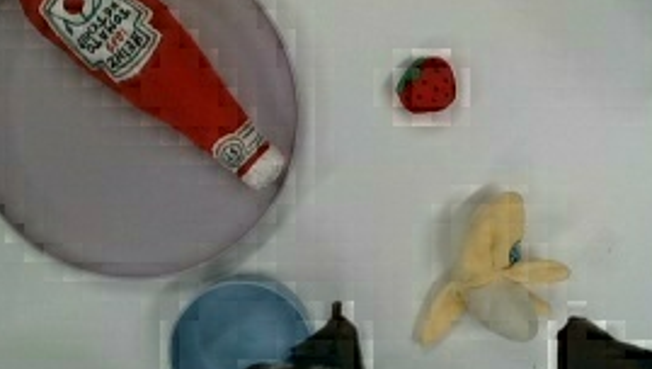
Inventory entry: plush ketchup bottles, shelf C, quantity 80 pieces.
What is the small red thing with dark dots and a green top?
A toy strawberry
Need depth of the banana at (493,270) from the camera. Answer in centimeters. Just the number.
56.3
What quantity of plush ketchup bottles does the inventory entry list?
The entry lists 80 pieces.
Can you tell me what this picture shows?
It shows a pale surface seen from above, with a plush-looking ketchup bottle on a round purplish plate, a strawberry, a soft peeled banana and a blue round container near dark gripper tips.
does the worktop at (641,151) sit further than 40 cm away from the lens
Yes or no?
yes
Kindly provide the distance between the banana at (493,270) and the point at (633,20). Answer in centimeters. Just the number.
22.4
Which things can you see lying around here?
There is a ketchup bottle on a purple plate, a strawberry, a peeled toy banana and a blue bowl or cup.
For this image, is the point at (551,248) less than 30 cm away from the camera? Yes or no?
no
